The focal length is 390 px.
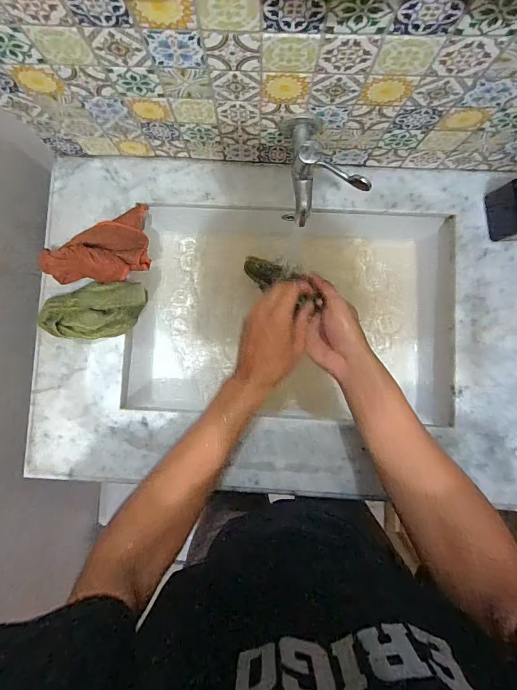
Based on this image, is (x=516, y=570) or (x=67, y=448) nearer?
(x=516, y=570)

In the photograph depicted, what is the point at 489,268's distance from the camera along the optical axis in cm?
53.2

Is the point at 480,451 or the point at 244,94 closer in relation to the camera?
the point at 244,94

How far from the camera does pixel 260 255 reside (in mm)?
658

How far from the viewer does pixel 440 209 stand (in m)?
0.530

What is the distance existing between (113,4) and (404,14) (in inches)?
8.42

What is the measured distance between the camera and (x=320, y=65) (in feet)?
1.032

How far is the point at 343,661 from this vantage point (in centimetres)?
28.7

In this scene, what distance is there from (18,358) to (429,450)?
0.584 meters

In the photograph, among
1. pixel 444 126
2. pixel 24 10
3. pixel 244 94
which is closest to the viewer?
pixel 24 10

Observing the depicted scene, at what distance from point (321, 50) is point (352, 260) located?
1.294ft

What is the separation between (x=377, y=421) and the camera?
456mm

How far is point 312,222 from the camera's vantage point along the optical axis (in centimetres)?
63.5

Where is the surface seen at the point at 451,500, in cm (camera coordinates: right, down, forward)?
(18.4, 14.3, 41.3)

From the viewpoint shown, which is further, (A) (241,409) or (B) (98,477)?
(B) (98,477)

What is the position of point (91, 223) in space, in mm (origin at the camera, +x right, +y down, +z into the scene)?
(-239, -175, 530)

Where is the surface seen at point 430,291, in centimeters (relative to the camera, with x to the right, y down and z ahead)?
(27.1, -9.0, 62.6)

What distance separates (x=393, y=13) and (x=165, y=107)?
24.7cm

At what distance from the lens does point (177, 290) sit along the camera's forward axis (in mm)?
675

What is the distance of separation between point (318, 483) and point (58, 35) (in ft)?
1.848

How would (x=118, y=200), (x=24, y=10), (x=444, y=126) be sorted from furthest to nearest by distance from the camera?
(x=118, y=200), (x=444, y=126), (x=24, y=10)

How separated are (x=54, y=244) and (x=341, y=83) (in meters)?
0.428

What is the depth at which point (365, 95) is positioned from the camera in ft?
1.174
